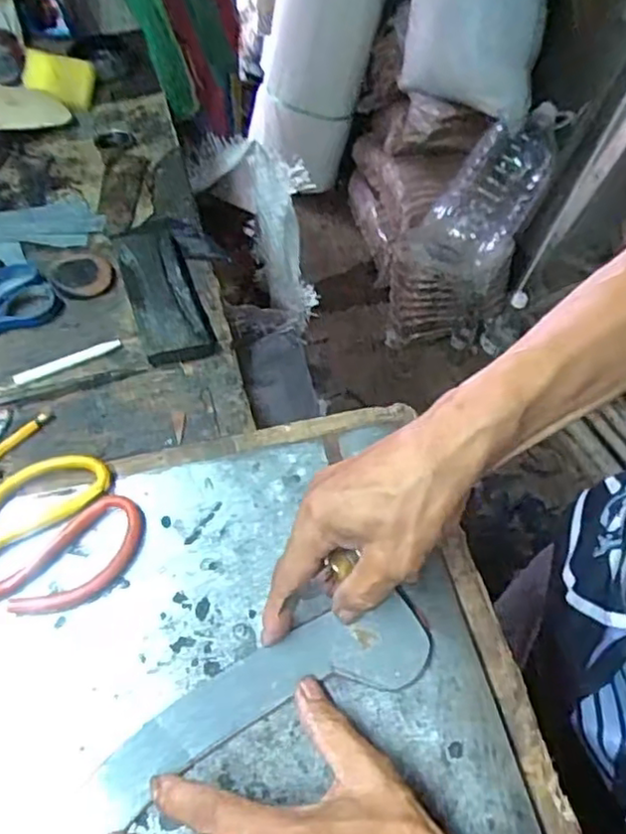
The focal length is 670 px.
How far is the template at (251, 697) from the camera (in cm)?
36.2
